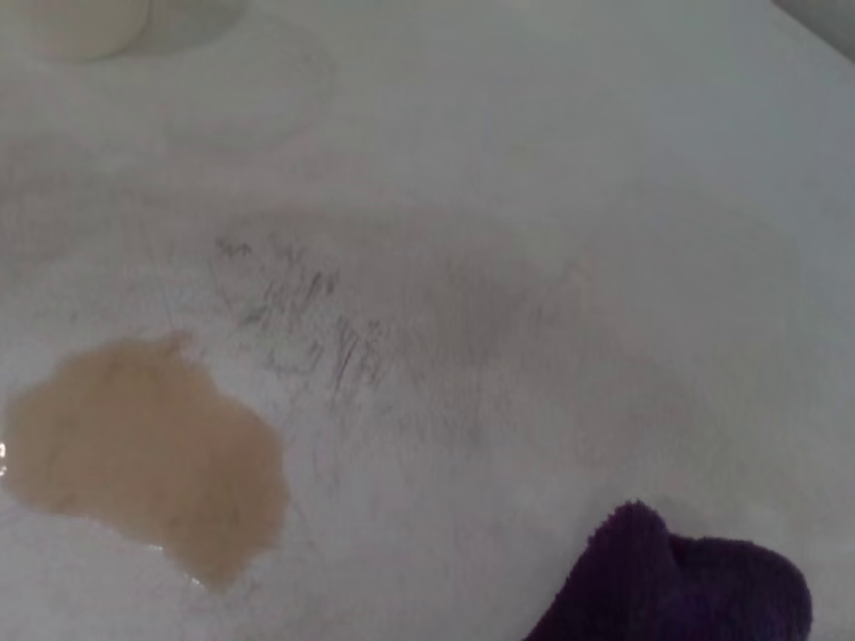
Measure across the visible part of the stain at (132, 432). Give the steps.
Real size ≈ 7.5 cm
Endpoints: (30, 386), (288, 502)
Size in the image = √((288 - 30)² + (502 - 386)²) = 283 px
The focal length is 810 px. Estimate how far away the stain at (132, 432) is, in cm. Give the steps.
Depth = focal length · real size / size in the image = 810 · 7.5 / 283 = 21.5 cm
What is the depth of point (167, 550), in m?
0.195
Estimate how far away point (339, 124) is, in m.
0.275
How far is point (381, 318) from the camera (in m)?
0.237
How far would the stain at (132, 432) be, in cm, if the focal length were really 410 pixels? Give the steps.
Depth = focal length · real size / size in the image = 410 · 7.5 / 283 = 10.9 cm
